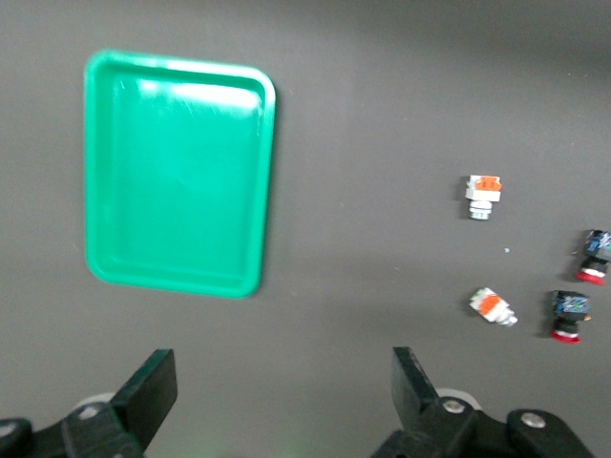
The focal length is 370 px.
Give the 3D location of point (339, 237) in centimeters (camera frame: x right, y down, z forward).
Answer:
(4.7, 0.6, 56.6)

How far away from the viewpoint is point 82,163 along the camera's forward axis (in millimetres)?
555

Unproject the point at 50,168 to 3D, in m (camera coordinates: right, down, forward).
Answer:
(-0.393, -0.099, 0.558)

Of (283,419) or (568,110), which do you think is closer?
(568,110)

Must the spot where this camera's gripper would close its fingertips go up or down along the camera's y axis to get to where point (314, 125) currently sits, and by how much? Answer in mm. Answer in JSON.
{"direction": "up", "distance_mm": 217}

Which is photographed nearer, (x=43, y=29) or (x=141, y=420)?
(x=141, y=420)

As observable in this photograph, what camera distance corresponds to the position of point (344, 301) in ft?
1.93

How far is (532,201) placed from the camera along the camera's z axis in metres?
0.55

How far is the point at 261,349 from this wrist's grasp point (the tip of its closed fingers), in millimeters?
469

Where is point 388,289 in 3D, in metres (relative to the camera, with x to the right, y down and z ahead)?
(0.125, 0.089, 0.581)

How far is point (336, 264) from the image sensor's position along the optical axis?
1.887 ft

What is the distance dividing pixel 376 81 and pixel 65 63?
446 millimetres

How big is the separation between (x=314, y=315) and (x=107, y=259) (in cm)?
33.6

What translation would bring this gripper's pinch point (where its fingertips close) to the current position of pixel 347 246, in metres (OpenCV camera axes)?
(0.070, -0.041, 0.405)

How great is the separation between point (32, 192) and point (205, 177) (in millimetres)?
274

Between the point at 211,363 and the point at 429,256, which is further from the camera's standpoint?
the point at 211,363

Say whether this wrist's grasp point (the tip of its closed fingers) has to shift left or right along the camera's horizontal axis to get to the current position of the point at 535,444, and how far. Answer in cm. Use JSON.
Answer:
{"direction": "right", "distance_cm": 6.5}

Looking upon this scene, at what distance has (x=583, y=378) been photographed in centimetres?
60.1

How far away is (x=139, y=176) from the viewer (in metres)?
0.56

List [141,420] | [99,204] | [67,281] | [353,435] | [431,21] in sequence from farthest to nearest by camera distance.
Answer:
[353,435], [67,281], [99,204], [431,21], [141,420]

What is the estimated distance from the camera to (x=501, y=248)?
56.2 centimetres

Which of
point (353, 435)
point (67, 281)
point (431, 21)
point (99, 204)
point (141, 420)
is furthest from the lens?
point (353, 435)

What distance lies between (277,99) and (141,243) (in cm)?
30.4

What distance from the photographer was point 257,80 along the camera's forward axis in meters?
0.50

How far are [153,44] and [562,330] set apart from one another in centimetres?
73.7

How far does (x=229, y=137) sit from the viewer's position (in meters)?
0.54

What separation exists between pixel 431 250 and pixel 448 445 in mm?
504
